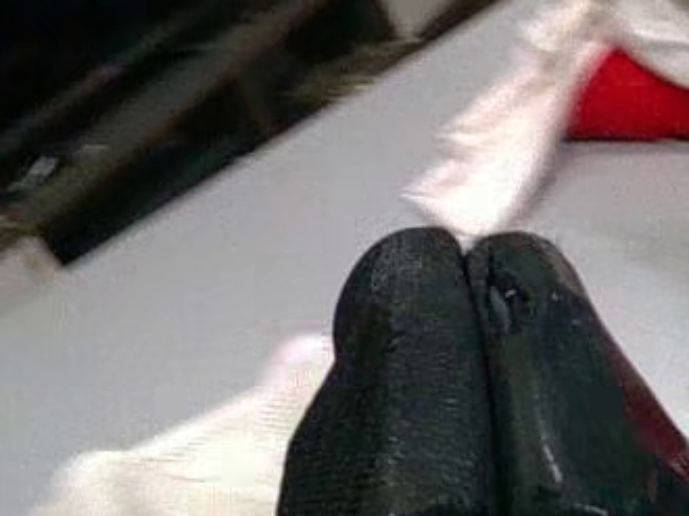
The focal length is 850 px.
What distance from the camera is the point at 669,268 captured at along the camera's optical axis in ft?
1.061

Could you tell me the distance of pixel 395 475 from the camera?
0.061m

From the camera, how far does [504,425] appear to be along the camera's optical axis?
6.8cm

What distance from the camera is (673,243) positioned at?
33.6 cm

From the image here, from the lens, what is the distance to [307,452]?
2.60 inches

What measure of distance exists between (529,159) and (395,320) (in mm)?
367

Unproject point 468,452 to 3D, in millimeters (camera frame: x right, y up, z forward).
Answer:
(9, -14, 63)

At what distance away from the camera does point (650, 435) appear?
6.4 cm

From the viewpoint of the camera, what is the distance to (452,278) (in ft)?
0.273

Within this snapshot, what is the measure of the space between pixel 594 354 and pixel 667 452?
0.010 metres

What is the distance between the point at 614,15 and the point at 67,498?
1.087 feet

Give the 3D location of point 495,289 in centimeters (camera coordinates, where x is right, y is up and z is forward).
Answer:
(1.5, -0.3, 8.4)

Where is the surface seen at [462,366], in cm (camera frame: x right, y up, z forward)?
(1.0, -0.9, 7.0)

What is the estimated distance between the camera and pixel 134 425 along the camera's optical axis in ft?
1.397

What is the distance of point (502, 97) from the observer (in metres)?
0.471

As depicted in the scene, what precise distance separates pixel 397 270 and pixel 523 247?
0.015 metres
